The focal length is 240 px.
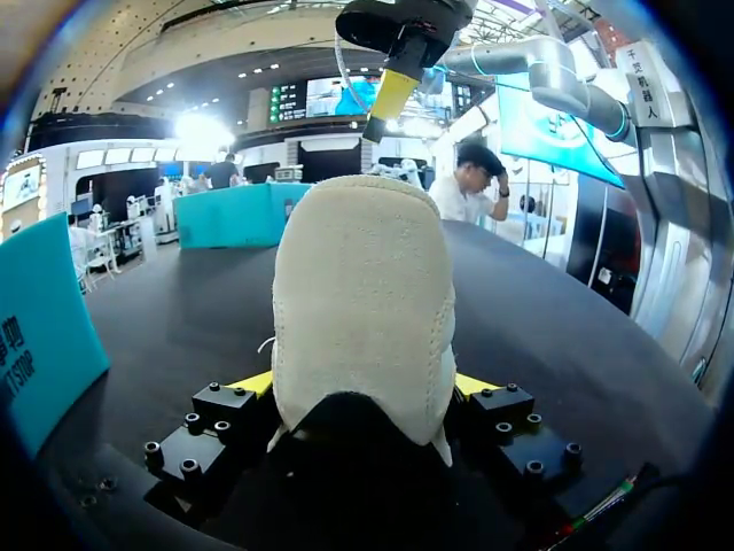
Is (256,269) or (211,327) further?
(256,269)

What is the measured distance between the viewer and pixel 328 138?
5.479 meters

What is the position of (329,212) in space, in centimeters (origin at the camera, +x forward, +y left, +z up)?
(6.9, 1.0, 2.0)

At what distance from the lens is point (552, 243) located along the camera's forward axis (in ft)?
5.391

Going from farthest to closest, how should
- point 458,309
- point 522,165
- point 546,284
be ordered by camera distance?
point 522,165 → point 546,284 → point 458,309

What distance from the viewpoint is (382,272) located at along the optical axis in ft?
0.223

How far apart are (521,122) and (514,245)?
1.076 m

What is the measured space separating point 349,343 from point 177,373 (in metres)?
0.165

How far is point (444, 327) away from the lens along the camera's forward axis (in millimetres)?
72

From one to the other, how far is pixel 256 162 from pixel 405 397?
274.36 inches

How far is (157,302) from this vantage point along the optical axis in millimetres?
236

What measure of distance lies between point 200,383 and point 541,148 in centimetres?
170.6

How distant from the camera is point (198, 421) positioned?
56 mm

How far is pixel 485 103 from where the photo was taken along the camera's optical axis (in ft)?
12.573

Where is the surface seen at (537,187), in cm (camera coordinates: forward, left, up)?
(284.8, -265.7, 144.0)

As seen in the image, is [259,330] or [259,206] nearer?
[259,330]

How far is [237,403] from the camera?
6.6cm

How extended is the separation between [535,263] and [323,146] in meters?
6.326

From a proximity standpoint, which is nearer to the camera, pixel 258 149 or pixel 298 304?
pixel 298 304

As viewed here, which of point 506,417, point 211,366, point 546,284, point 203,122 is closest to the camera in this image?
point 506,417

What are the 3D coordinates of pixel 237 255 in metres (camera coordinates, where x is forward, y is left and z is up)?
(0.438, 0.255, 0.051)

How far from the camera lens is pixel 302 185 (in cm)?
63.6

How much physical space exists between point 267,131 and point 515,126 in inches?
247.46
